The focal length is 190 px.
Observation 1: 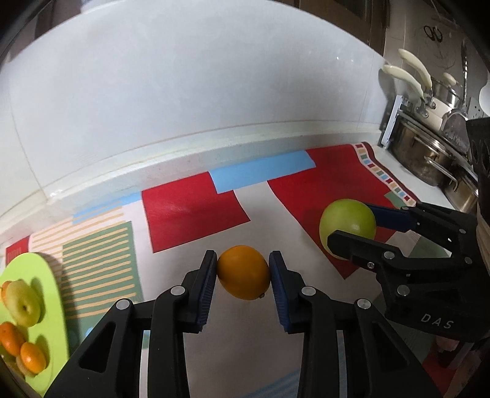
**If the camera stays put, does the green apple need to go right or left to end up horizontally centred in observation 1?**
left

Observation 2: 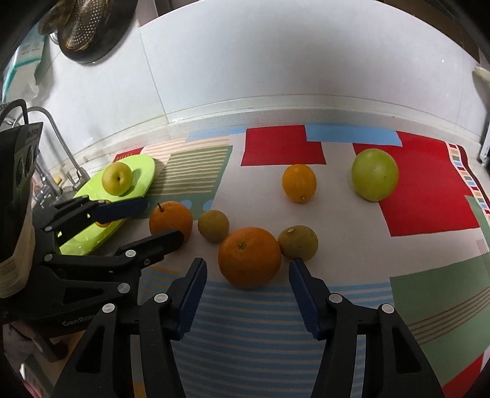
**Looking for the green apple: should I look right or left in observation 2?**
left

